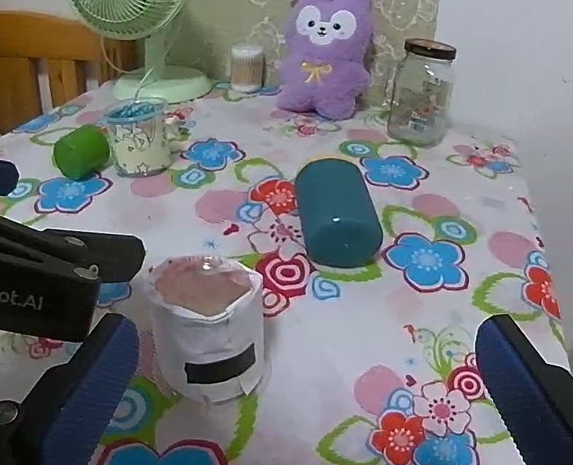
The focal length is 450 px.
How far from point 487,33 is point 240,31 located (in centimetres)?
42.8

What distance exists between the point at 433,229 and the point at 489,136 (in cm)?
33.1

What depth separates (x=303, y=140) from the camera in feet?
1.93

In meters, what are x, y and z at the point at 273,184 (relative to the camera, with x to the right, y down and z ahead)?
(-0.015, -0.052, 0.486)

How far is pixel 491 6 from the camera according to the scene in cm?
58.6

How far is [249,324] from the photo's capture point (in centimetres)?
24.1

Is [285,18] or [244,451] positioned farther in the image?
[285,18]

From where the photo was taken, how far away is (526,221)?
0.46 meters

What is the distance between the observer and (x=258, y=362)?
26.4 centimetres

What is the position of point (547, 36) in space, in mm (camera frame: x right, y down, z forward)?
(419, -308, 578)

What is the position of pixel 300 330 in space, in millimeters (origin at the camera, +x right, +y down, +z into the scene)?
(10, 71, 316)

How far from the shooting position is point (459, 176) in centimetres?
53.8

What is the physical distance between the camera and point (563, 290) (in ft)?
2.64

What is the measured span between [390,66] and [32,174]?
56.7 cm

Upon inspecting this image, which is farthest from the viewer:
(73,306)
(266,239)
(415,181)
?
(415,181)

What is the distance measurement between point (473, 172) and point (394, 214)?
177 millimetres

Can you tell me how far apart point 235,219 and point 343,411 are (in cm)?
22.4

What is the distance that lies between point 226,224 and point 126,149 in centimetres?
14.4

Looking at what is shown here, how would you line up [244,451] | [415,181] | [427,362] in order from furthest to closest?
[415,181] > [427,362] > [244,451]

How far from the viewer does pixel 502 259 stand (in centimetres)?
39.6

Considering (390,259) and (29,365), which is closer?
(29,365)

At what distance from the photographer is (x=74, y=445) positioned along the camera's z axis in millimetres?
76

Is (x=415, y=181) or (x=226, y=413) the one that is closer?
(x=226, y=413)
